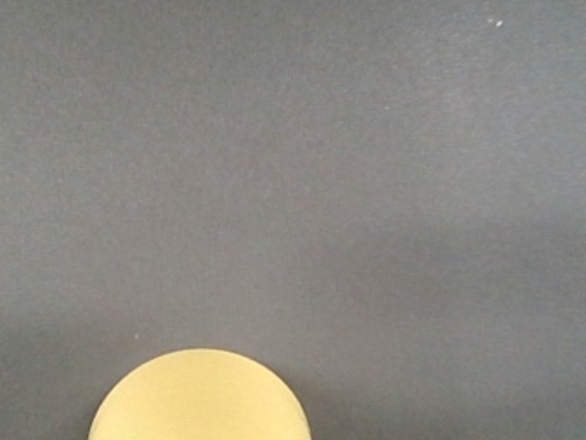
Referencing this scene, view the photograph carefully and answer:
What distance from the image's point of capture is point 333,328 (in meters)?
0.23

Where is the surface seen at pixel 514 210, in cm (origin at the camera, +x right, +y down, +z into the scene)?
(7.4, -0.3, 23.4)

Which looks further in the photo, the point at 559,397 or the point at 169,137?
the point at 559,397

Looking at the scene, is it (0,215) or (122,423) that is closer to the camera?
(122,423)

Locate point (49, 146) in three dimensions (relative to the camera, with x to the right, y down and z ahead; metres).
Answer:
(-0.076, -0.023, 0.205)

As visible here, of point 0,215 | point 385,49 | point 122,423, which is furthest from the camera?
point 385,49

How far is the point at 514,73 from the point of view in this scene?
0.23 m

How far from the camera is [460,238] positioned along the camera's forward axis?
0.759 feet

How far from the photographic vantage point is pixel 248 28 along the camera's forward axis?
215 millimetres

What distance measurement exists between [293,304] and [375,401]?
0.04 meters

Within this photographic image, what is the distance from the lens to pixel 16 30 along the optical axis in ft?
0.66

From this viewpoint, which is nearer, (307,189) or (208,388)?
(208,388)

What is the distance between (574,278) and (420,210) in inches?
2.39

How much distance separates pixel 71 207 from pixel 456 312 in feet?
0.43

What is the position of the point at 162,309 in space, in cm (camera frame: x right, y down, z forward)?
(-4.3, 2.9, 21.4)

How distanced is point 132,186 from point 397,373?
109mm

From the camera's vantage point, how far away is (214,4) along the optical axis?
0.21 m

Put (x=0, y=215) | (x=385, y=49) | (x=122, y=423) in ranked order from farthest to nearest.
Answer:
(x=385, y=49)
(x=0, y=215)
(x=122, y=423)

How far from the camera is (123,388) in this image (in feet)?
0.67

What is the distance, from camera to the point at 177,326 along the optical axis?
21.6 centimetres

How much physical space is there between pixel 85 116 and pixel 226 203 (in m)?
0.05

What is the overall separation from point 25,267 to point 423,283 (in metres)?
0.13

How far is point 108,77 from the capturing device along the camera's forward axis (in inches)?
8.18
